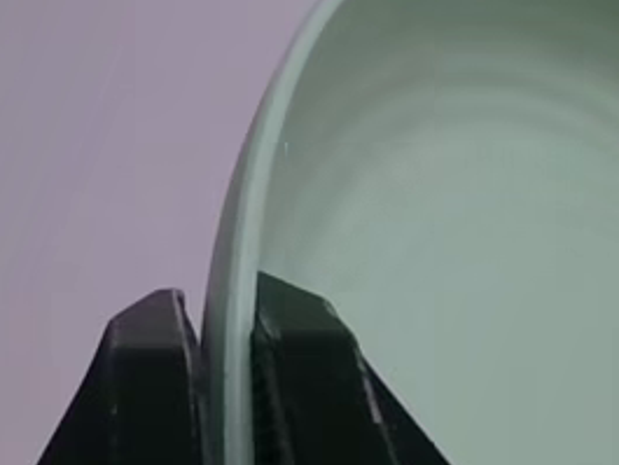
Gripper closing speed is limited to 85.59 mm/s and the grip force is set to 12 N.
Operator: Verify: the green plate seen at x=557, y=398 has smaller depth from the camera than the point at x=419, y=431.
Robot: No
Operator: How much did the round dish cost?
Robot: Can't tell from the photo.
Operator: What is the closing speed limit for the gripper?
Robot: 85.59 mm/s
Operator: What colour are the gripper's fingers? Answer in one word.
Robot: Black
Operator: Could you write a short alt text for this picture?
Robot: A close-up of a robot gripper holding the rim of a smooth, rounded dish.
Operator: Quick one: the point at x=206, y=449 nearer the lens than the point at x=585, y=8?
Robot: Yes
